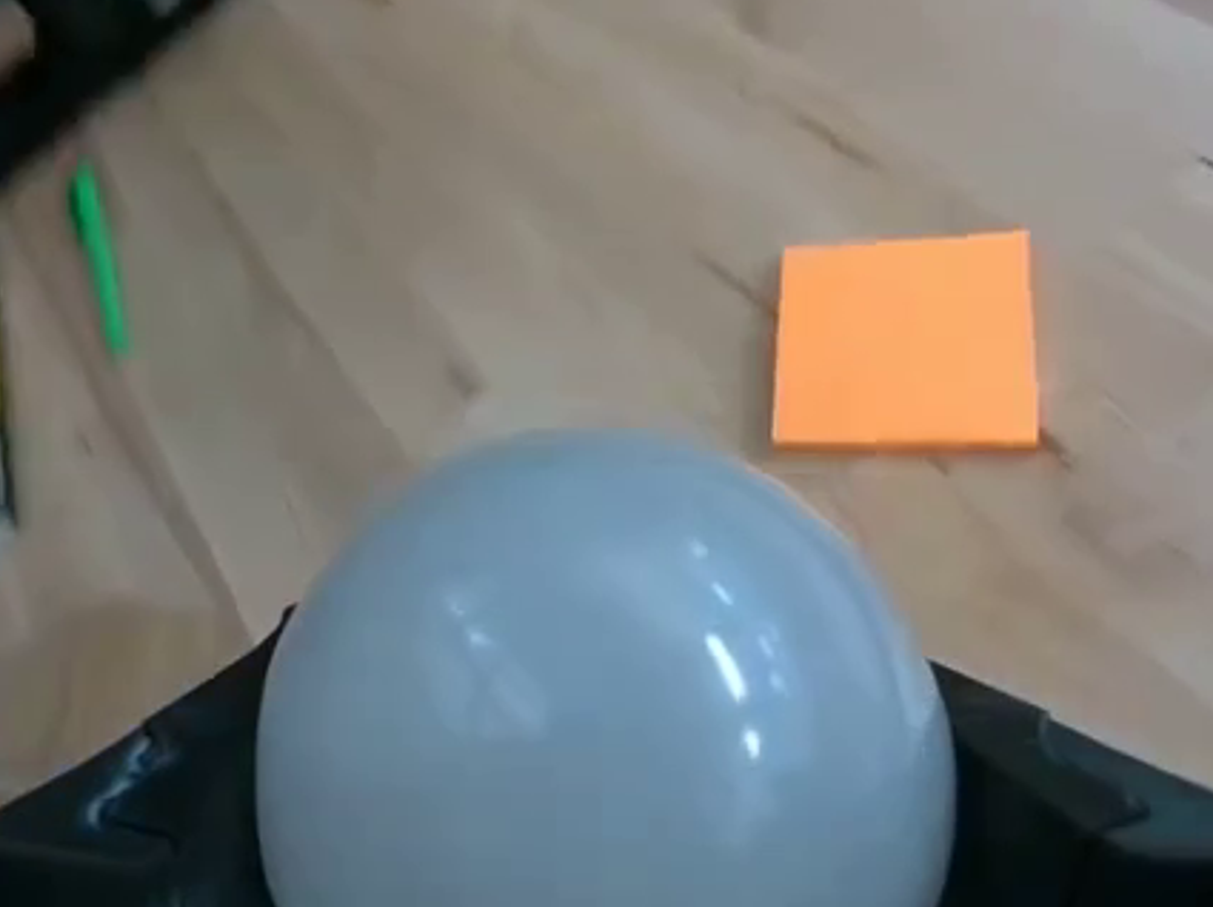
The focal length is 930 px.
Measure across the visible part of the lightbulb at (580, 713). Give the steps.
Physical span ≈ 5.4 cm
Edge pixels: (261, 713), (946, 713)
Apparent span = 946 − 261 = 685 px
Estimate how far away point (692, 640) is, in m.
0.066
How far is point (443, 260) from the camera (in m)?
0.389
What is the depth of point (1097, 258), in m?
0.289
